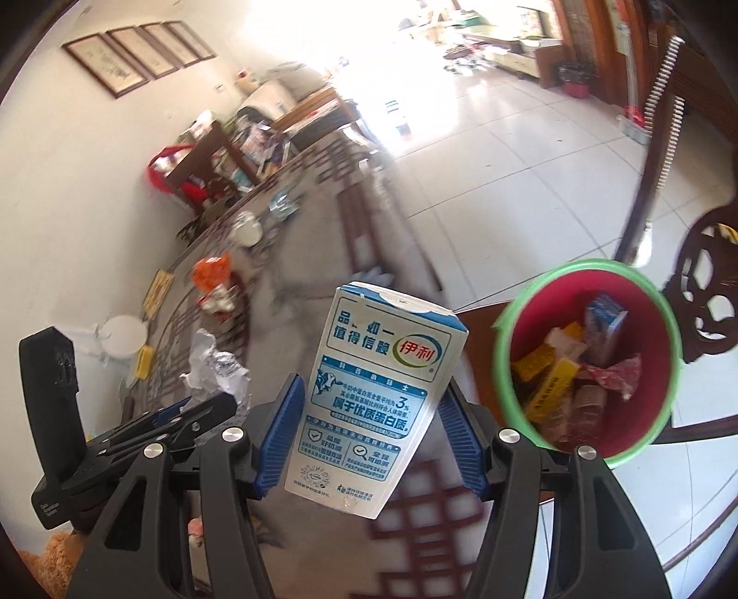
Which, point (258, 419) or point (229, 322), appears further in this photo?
point (229, 322)

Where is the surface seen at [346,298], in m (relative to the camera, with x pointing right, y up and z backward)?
(-0.009, 0.005, -0.104)

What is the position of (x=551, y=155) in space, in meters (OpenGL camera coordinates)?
(0.997, 0.850, -1.144)

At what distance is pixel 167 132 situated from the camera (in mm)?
1075

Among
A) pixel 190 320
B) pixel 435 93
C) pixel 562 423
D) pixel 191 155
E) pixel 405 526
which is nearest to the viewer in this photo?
pixel 405 526

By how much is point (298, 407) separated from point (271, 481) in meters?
0.039

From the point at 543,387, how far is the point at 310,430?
0.369m

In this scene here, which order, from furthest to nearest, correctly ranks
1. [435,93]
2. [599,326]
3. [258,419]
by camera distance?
[435,93], [599,326], [258,419]

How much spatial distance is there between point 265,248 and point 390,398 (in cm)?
44.3

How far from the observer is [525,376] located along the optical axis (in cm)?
39.4

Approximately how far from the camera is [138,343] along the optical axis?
61.2 cm

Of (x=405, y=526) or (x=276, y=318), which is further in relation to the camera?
(x=276, y=318)

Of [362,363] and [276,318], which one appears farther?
[276,318]

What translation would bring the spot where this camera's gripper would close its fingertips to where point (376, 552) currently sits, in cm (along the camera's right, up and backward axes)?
(0.5, -17.8, -5.4)

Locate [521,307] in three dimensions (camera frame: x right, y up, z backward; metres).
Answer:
(0.183, 0.005, -0.306)

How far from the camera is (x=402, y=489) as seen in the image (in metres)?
0.206

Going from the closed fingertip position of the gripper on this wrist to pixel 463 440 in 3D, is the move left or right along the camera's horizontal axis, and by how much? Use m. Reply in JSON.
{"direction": "right", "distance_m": 0.031}

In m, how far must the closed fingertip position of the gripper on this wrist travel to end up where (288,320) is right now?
0.257

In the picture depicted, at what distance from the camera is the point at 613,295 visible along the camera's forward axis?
10.86 inches

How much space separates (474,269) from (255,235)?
0.898 metres

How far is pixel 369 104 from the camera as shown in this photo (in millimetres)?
2348

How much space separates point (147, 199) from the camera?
0.912m

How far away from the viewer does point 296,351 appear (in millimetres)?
332

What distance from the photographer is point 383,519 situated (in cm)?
19.8

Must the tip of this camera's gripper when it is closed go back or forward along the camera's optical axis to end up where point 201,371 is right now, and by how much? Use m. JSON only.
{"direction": "forward", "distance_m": 0.050}

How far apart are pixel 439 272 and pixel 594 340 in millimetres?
894

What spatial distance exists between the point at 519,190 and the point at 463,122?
0.869m
